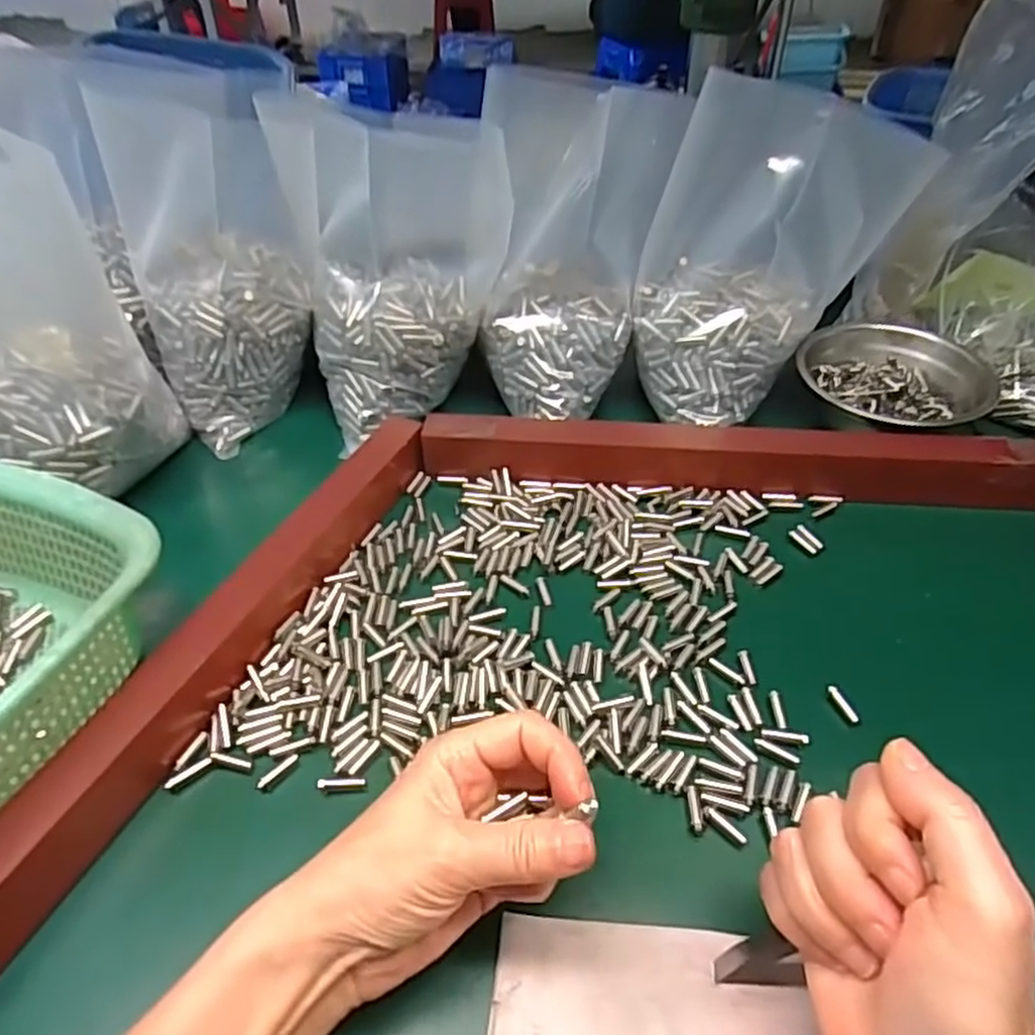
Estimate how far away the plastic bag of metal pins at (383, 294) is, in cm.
51.0
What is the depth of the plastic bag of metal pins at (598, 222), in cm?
50.0
